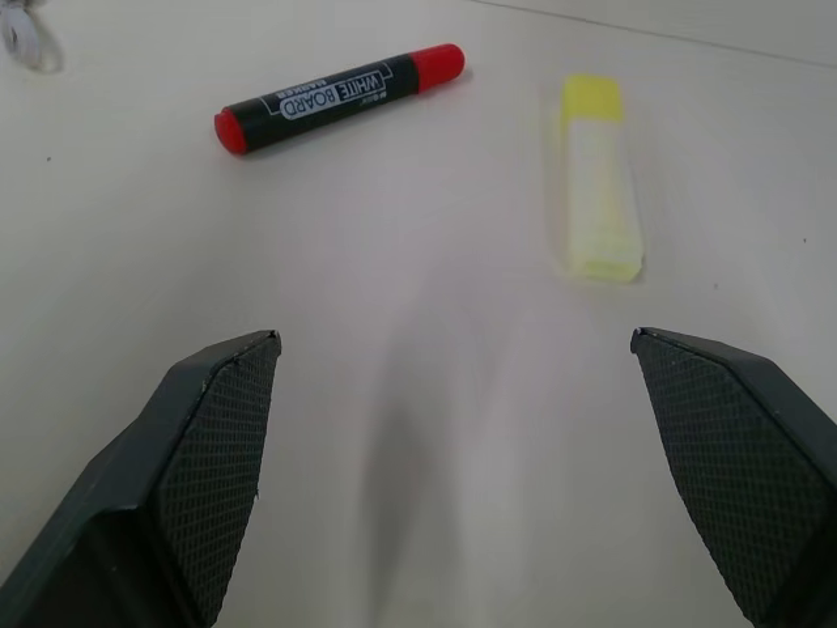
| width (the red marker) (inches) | 0.7 |
